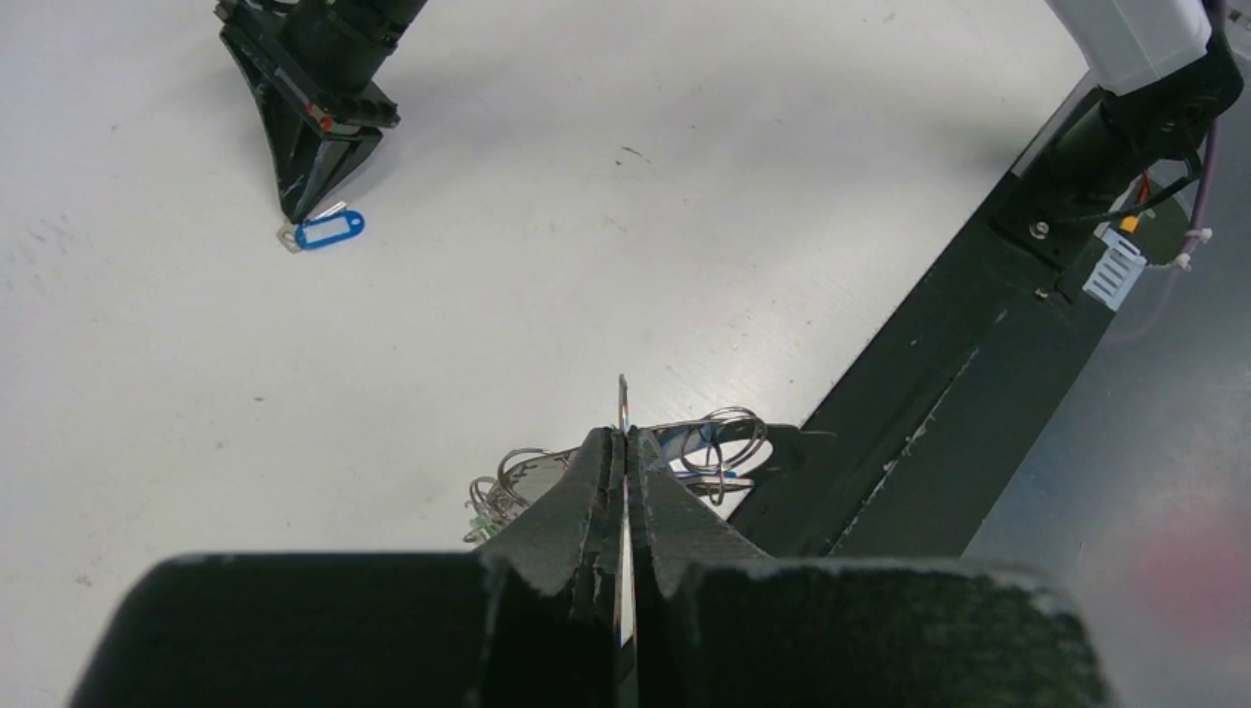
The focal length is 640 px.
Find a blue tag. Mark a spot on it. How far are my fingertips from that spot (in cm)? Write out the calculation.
Where the fingertips would meet: at (628, 439), depth ≈ 14.9 cm
Blue tag: at (341, 227), depth ≈ 45.9 cm
Forward = object depth − fingertip depth = 45.9 − 14.9 = 31.0 cm
Right of the fingertips ≈ -21.0 cm
Down from the fingertips ≈ -11.3 cm
Total distance = √(forward² + right² + down²) = √(31.0² + (-21.0)² + (-11.3)²) = 39.1 cm
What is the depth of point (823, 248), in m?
0.487
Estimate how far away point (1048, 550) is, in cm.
41.6
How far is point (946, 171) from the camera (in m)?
0.525
